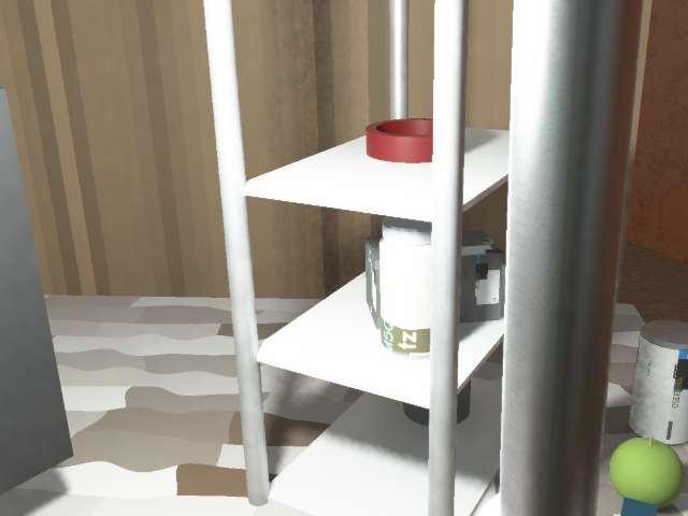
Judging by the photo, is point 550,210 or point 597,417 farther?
point 597,417

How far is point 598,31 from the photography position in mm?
287

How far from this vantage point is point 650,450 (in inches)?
27.14

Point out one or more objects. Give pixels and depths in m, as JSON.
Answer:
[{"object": "can", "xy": [661, 383], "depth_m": 0.772}, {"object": "jar", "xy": [405, 286], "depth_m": 0.628}]

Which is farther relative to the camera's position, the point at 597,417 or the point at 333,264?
the point at 333,264

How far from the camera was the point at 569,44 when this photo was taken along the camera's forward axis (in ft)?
0.953

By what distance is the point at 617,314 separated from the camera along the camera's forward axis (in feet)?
3.625

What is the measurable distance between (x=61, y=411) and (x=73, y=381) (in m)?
0.312

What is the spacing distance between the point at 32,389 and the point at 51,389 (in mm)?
18

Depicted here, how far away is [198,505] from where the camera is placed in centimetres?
72.8

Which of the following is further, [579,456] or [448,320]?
[448,320]

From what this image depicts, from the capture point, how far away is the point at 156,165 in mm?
1263

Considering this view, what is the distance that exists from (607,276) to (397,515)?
439 millimetres

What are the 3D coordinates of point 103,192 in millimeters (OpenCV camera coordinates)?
(-417, -113, 1291)

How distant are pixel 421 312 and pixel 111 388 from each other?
19.32 inches

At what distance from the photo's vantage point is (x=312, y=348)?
0.681 m

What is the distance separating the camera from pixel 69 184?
4.238 feet

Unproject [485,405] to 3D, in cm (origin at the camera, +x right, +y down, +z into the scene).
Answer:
(16.6, 17.3, 87.0)
